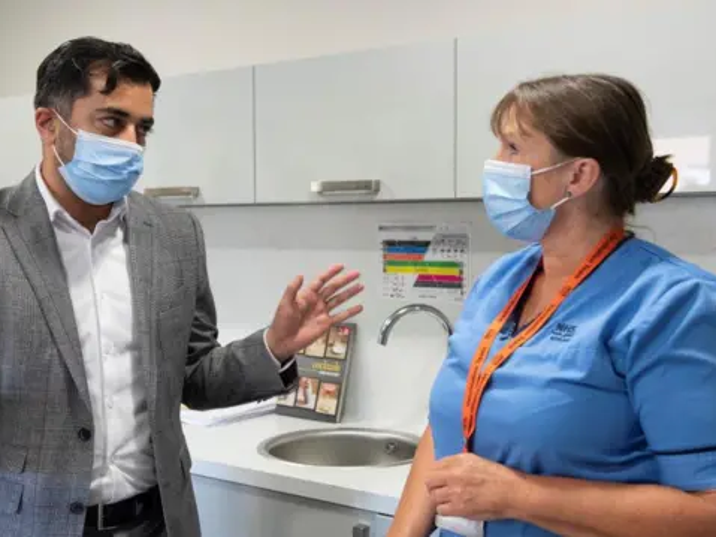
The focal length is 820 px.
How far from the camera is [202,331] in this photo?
1.70m

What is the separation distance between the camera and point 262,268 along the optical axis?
2.85 meters

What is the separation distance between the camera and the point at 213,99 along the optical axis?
8.08ft

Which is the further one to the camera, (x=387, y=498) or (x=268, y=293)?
(x=268, y=293)

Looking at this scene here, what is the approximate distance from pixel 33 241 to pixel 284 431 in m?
1.22

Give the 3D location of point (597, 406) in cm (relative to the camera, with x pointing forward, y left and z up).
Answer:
(114, -33, -19)

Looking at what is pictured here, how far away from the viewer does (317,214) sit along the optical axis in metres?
2.72

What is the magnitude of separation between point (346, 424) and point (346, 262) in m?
0.52

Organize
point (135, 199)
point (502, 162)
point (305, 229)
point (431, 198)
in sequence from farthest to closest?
point (305, 229) → point (431, 198) → point (135, 199) → point (502, 162)

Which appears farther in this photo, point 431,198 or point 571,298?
point 431,198

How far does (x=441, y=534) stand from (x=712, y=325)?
56 centimetres

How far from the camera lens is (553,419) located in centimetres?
116

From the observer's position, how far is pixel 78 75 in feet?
4.89

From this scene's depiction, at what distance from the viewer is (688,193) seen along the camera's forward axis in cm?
193

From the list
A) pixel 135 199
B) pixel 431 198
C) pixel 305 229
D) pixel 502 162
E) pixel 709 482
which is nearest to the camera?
pixel 709 482

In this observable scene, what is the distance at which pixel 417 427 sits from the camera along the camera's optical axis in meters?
2.53

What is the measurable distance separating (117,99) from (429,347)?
4.48 ft

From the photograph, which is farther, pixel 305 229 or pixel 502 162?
pixel 305 229

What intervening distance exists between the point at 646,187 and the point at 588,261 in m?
0.16

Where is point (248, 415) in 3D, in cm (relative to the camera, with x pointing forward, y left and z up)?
(266, 35, -48)

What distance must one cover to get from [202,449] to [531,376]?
4.18 ft

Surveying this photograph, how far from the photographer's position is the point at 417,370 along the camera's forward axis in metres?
2.58

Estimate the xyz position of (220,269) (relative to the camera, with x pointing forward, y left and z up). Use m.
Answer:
(2.95, 0.50, -0.01)
